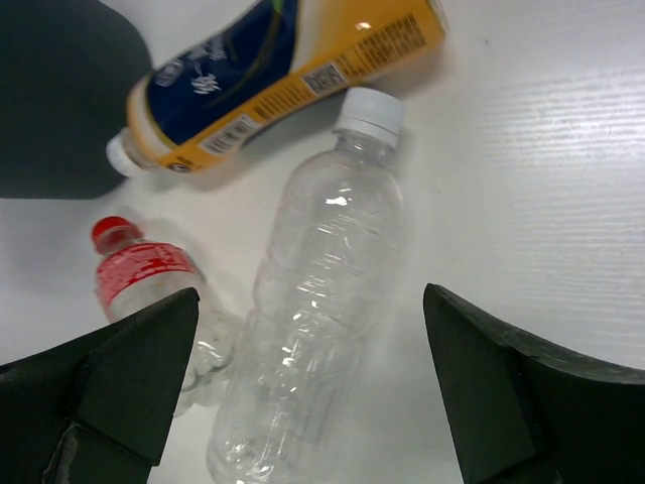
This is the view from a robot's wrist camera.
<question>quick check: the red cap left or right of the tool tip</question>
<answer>Left</answer>
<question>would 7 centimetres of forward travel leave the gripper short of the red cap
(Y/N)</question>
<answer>Y</answer>
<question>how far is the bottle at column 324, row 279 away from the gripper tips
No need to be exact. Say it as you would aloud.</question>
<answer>Three centimetres</answer>
